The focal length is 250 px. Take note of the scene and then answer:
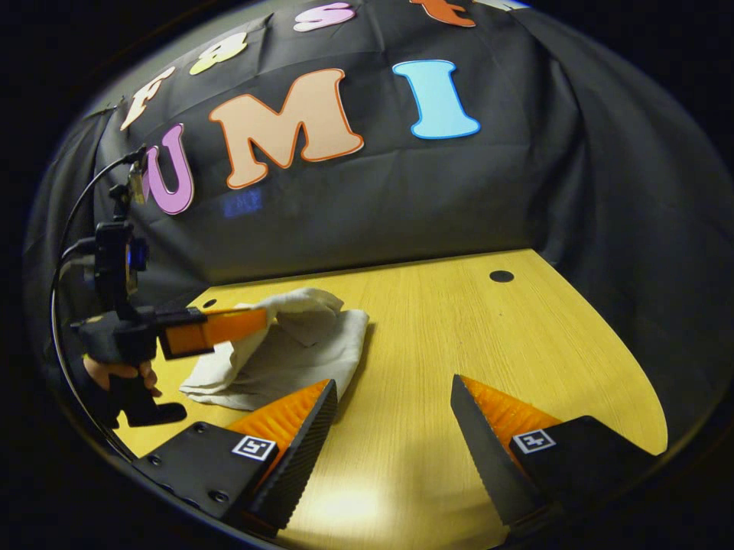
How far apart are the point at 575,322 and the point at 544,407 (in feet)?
0.626

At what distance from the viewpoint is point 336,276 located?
711mm

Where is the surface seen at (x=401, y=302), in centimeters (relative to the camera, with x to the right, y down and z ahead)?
(7.0, 6.6, 49.9)

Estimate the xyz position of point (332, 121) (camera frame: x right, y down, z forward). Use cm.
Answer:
(-9.6, -42.6, 48.8)

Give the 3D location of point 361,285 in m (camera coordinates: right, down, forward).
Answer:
(-0.015, 0.030, 0.619)

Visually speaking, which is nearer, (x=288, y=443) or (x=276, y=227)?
(x=288, y=443)

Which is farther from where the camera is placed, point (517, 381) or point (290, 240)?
point (290, 240)

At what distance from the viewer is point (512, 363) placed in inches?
10.66

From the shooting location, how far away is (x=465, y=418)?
0.345ft

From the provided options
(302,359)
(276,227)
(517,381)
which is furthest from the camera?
(276,227)

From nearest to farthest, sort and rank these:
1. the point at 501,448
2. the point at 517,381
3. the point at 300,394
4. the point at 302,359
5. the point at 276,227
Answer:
the point at 501,448 < the point at 300,394 < the point at 517,381 < the point at 302,359 < the point at 276,227

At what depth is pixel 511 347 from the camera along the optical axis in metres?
0.298

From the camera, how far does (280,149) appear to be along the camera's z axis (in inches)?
20.60

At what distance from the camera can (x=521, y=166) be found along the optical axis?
45.0 centimetres

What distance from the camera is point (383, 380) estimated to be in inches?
12.39

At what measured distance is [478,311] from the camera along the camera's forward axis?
0.401m

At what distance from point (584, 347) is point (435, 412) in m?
0.247

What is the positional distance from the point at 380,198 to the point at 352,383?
1.554 ft

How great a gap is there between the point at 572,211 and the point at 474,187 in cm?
29.2

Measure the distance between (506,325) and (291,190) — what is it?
0.607m

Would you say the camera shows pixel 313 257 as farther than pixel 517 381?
Yes

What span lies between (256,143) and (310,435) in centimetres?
68.7

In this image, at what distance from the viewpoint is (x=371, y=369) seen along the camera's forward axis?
1.117 feet
